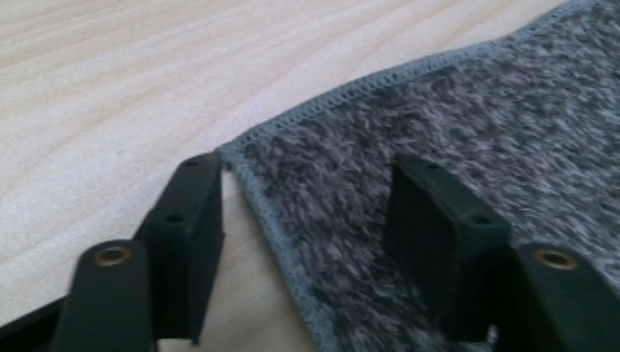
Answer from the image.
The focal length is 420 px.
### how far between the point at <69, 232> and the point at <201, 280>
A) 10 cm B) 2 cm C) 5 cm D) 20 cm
C

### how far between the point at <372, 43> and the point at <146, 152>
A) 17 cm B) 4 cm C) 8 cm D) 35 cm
C

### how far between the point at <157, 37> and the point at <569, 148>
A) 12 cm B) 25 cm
A

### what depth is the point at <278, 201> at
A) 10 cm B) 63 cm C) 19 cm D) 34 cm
A

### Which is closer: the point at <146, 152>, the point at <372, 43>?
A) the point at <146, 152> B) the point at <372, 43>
A

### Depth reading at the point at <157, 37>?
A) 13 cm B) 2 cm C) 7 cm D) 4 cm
A

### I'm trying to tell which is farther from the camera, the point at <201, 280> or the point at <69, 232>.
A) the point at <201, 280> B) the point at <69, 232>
B

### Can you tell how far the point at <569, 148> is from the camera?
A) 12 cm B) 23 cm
A

